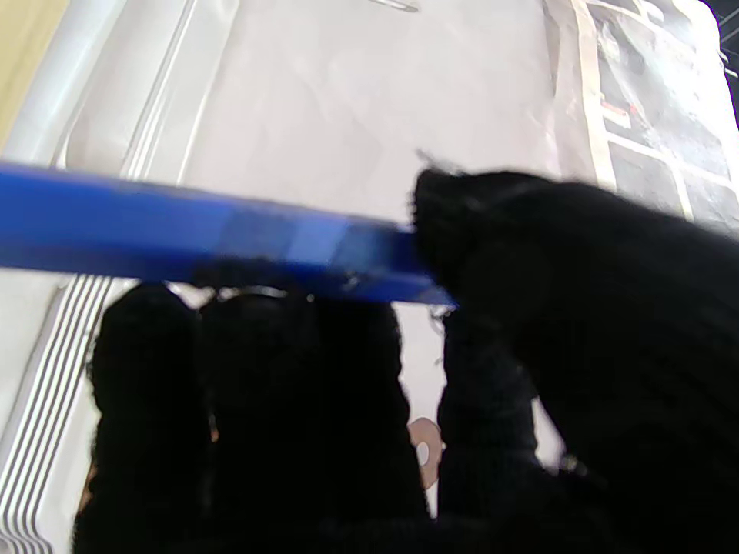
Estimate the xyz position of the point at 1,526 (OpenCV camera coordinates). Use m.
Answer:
(-0.291, 0.198, 0.330)

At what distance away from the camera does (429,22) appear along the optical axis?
0.650 m

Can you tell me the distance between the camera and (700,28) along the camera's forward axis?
88.3cm

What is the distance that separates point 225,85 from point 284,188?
141 mm

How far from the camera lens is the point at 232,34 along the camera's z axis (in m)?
0.530

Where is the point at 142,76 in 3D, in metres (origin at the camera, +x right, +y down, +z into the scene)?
(-0.234, -0.207, 0.440)

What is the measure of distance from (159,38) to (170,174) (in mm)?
167

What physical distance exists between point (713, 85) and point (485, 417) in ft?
3.462

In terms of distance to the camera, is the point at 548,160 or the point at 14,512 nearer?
the point at 14,512

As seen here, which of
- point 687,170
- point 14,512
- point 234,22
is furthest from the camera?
point 687,170

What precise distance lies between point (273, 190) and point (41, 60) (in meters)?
0.232

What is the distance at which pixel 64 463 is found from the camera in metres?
0.359

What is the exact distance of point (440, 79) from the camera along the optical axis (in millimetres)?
628

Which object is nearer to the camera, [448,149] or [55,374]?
[55,374]

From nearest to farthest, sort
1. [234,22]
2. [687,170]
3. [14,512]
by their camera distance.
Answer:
[14,512] < [234,22] < [687,170]

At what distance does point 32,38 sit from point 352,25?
0.393m

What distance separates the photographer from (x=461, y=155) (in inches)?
23.68

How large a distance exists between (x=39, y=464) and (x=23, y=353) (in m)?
0.097

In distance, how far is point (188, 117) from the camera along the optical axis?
446 mm

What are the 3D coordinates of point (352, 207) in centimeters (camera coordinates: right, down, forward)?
(-2.0, -8.7, 53.1)

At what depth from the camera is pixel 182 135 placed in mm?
438

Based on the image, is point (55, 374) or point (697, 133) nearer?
point (55, 374)

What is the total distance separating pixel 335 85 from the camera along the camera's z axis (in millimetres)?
571
